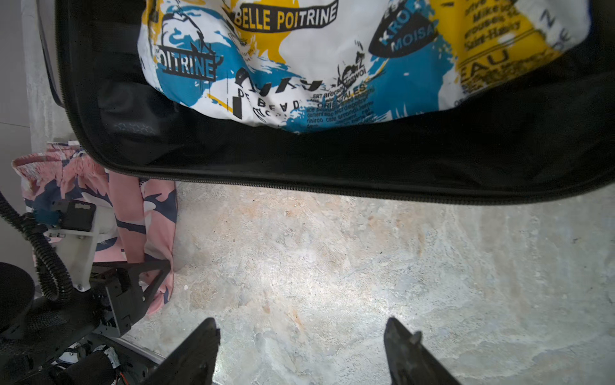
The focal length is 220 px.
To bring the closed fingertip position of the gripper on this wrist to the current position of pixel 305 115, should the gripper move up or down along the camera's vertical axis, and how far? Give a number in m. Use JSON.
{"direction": "up", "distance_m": 0.122}

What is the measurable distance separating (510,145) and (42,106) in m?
0.721

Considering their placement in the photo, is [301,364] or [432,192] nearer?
[432,192]

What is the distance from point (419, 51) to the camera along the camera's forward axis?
0.134 m

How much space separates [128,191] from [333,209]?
0.287 m

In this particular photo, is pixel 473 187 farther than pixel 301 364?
No

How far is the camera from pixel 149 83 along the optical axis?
0.220m

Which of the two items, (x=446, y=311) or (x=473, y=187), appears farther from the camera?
(x=446, y=311)

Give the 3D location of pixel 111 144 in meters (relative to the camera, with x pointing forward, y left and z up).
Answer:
(0.197, 0.169, 0.053)

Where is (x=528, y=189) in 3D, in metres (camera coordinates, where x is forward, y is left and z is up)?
(0.110, -0.118, 0.008)

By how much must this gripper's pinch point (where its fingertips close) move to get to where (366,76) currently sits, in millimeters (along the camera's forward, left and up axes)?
(54, -49, 133)

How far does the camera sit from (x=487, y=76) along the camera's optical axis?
12.6cm

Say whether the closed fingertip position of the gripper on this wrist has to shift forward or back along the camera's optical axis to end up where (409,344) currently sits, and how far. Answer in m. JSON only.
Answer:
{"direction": "back", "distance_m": 0.022}

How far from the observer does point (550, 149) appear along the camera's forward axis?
0.122 meters

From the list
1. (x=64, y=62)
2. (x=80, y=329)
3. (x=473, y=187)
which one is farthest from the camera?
(x=80, y=329)

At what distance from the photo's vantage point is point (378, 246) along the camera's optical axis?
0.752ft

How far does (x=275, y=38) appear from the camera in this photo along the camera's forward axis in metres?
0.195

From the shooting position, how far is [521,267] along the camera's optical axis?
189mm

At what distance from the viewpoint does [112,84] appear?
0.662 feet

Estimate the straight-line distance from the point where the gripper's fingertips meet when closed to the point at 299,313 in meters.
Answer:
0.191

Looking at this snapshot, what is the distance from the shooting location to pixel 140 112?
0.211 m

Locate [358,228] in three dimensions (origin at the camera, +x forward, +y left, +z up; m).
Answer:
(0.234, -0.067, -0.024)

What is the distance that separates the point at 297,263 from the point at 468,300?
175mm

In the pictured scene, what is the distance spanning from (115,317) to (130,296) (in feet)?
0.081

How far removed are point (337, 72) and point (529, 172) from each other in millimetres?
138

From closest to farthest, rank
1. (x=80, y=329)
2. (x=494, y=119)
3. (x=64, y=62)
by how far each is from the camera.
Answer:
(x=494, y=119) → (x=64, y=62) → (x=80, y=329)

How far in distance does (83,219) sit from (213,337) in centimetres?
28.2
